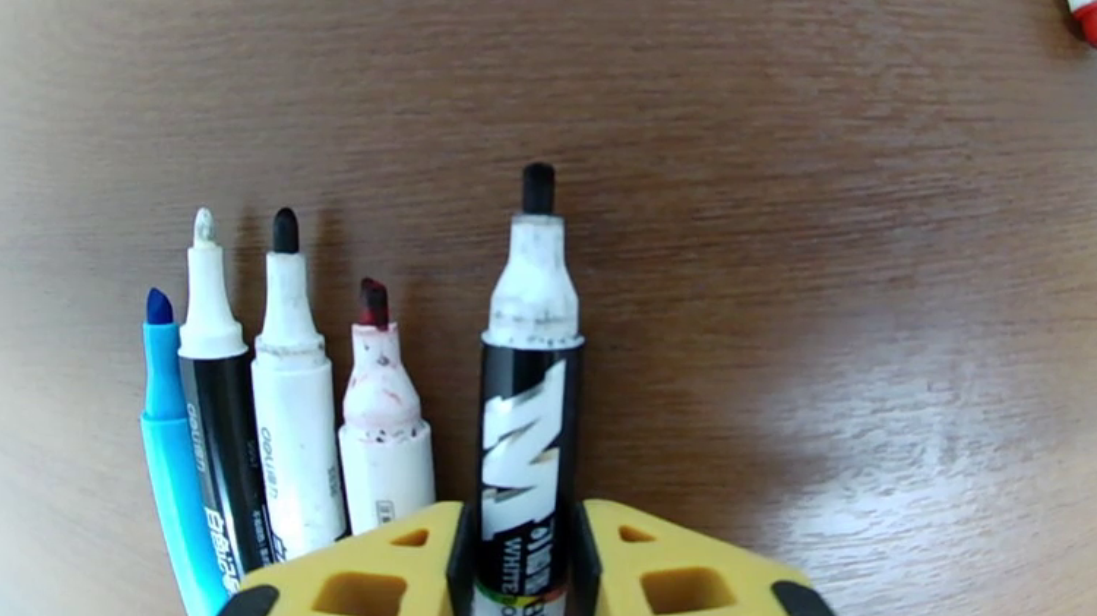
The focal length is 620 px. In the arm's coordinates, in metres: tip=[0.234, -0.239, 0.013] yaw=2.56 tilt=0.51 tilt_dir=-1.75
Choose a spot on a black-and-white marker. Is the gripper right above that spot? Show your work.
Black-and-white marker: at (531, 337)
Spot straight below the gripper: (544, 519)
Error right in the picture ≈ -0.001 m
Error up in the picture ≈ 0.032 m
Picture right, in the arm's axes = (cos(yaw), sin(yaw)) = (cos(2.56), sin(2.56)) = (-0.836, 0.549)
Picture up, in the arm's axes = (-sin(yaw), cos(yaw)) = (-0.549, -0.836)
Move = error right * picture right + error up * picture up = -0.001 * (-0.836, 0.549) + 0.032 * (-0.549, -0.836) = (-0.017, -0.027) m
Goal = tip + move = (0.234, -0.239) + (-0.017, -0.027) = (0.217, -0.266) m
Distance to move = sqrt((-0.017)^2 + (-0.027)^2) = 0.032 m
Lined up (within 0.02 m)? 0.032 >= 0.02, so no
